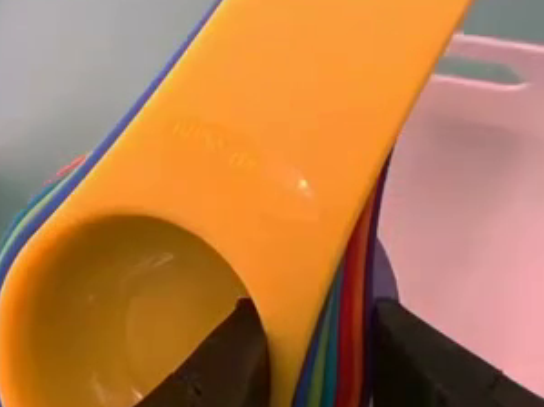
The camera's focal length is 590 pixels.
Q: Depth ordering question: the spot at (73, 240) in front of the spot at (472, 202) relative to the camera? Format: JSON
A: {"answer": true}
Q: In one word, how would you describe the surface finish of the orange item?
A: Glossy
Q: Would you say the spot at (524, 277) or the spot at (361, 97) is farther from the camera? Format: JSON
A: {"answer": "spot at (524, 277)"}
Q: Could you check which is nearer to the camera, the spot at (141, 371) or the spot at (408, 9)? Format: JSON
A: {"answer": "spot at (408, 9)"}
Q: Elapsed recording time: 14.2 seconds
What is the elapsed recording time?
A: The elapsed recording time is 14.2 seconds.
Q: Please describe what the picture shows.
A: A gripper with dark fingers holds a nested stack of colourful plastic measuring cups, with an orange one on top, beside a pink plastic container.
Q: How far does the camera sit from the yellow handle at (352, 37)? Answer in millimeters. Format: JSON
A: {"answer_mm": 91}
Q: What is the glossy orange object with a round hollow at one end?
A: A plastic measuring cup
